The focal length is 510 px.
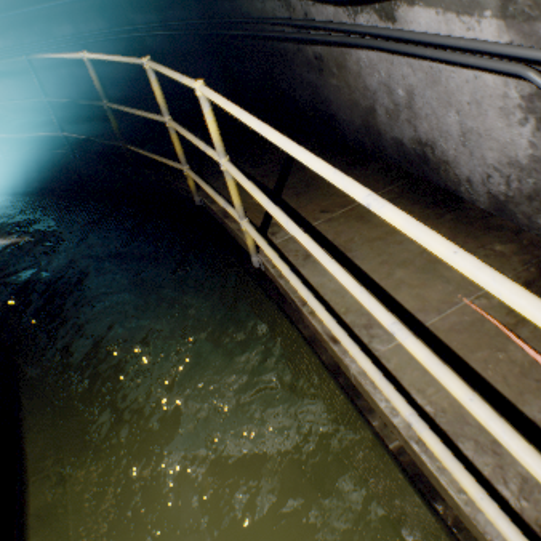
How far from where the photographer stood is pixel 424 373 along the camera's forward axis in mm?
2475

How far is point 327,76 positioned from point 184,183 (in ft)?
5.41

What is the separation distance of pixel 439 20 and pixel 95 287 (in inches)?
171

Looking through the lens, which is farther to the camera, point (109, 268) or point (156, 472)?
point (109, 268)

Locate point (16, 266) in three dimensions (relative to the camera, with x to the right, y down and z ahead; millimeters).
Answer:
(-3070, -105, 6441)

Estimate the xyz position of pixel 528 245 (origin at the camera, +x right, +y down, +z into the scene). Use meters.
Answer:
(1.50, -0.16, 2.93)

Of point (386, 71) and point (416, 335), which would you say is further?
point (386, 71)

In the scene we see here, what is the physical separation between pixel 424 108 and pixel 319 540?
8.73ft

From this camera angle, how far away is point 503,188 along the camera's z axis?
119 inches

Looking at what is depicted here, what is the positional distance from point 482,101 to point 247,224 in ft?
5.35

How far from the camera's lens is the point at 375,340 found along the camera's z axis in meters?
2.71

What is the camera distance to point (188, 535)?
332 cm

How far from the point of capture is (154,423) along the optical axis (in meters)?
4.02

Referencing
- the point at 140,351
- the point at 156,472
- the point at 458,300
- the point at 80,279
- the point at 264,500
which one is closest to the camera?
the point at 458,300

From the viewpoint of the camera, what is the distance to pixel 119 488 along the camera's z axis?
12.1 feet

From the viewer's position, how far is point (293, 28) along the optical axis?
4.28 m

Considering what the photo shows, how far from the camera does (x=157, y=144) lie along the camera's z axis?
5775 millimetres

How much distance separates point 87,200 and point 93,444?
3.95 meters

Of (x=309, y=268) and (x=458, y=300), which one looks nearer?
(x=458, y=300)

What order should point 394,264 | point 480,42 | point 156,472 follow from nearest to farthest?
point 480,42
point 394,264
point 156,472

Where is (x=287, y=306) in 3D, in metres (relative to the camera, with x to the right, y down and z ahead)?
(0.14, 0.25, 4.15)

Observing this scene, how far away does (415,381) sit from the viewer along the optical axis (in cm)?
246

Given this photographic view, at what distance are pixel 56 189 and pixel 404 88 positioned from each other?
18.3ft
